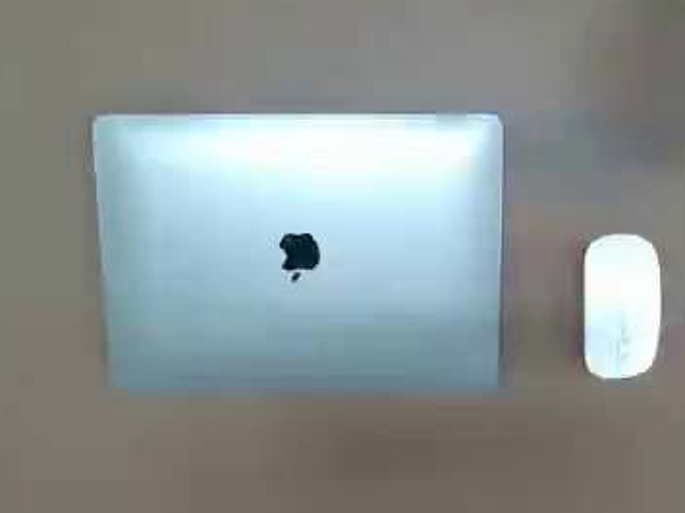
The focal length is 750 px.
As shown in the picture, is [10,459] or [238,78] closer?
[238,78]

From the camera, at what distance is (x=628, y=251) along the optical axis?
55.4cm

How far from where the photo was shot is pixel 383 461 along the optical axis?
23.34 inches

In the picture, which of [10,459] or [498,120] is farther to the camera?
[10,459]

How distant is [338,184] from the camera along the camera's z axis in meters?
0.572

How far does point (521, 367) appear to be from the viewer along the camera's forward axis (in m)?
0.578

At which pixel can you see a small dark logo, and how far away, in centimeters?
(300, 255), 57.8 centimeters

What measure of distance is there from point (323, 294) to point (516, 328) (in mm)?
153

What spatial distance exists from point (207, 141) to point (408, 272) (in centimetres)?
17.9

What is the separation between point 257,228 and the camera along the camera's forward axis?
57.9 cm

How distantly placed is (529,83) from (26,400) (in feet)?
1.529

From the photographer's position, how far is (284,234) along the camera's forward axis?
22.76 inches

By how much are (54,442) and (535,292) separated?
0.405 m

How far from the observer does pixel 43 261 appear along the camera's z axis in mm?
603

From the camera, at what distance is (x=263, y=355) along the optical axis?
58.9cm

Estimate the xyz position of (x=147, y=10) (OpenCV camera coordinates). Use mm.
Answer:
(-141, -179, 582)

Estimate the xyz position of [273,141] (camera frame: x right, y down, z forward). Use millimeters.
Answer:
(-50, -84, 575)
